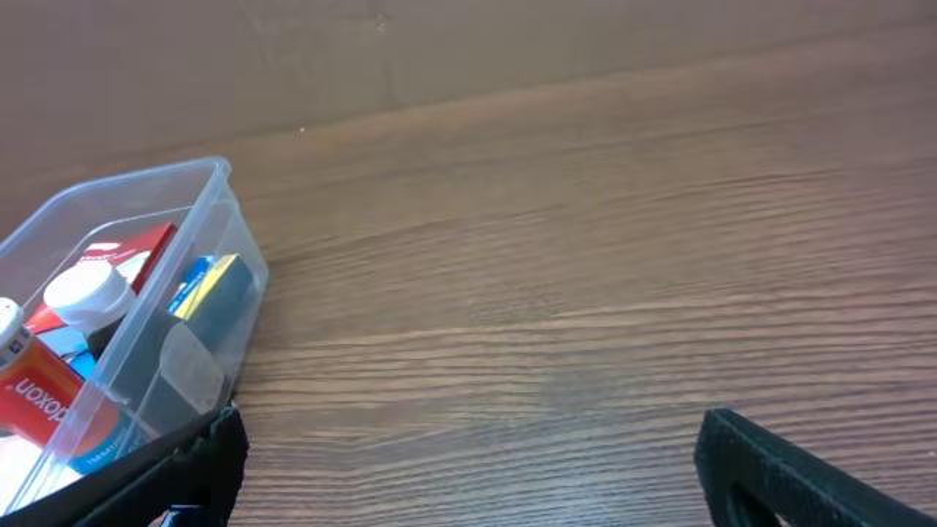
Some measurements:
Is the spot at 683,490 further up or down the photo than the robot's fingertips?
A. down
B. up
A. down
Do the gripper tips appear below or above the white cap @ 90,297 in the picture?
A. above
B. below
B. below
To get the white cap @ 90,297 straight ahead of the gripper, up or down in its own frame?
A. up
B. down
B. down
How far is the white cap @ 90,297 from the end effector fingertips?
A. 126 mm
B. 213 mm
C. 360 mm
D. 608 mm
B. 213 mm
